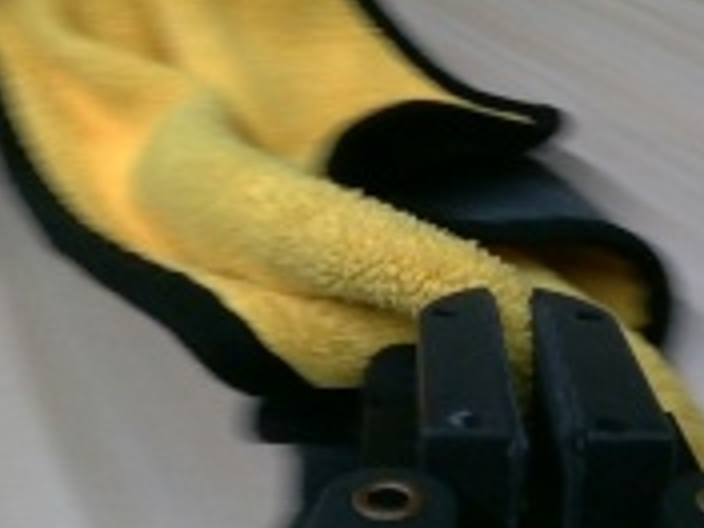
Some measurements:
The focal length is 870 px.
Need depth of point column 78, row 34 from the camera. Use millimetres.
Approximately 241 mm

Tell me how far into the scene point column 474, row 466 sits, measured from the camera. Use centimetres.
Approximately 7.5 cm

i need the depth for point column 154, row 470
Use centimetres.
Approximately 22.1 cm

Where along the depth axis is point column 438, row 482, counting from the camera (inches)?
Approximately 2.8 in

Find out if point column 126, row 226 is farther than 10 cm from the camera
Yes

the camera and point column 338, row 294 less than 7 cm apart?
No

